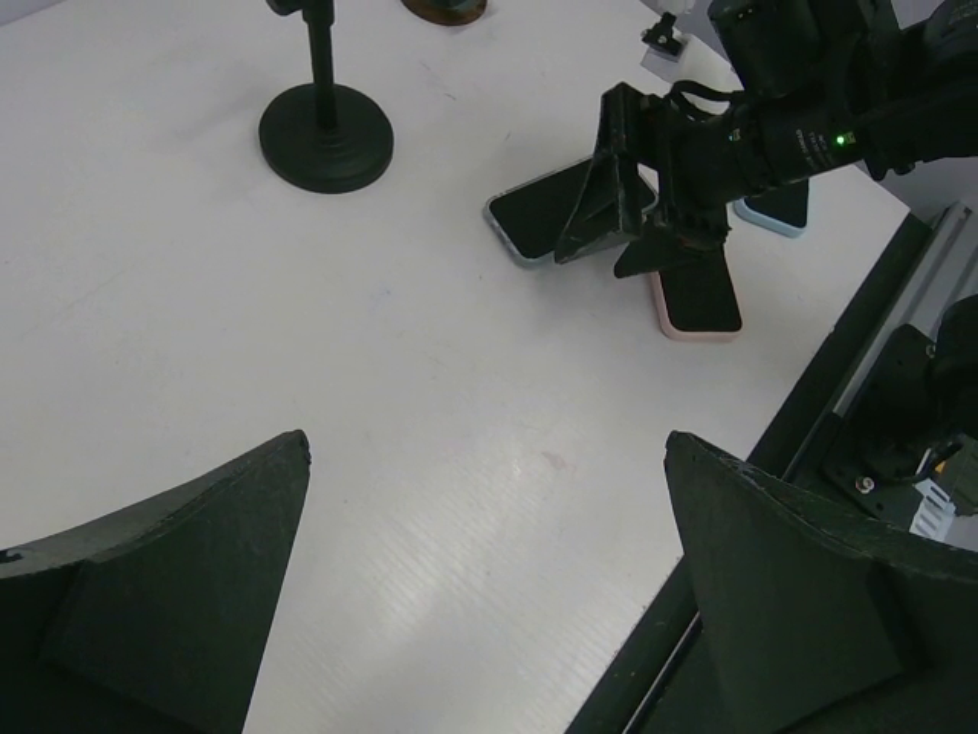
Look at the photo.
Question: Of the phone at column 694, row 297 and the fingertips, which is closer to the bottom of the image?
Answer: the fingertips

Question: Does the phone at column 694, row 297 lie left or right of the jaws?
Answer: right

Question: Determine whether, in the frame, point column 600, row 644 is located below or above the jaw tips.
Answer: below

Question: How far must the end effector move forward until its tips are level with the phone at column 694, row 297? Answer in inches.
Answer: 11.9

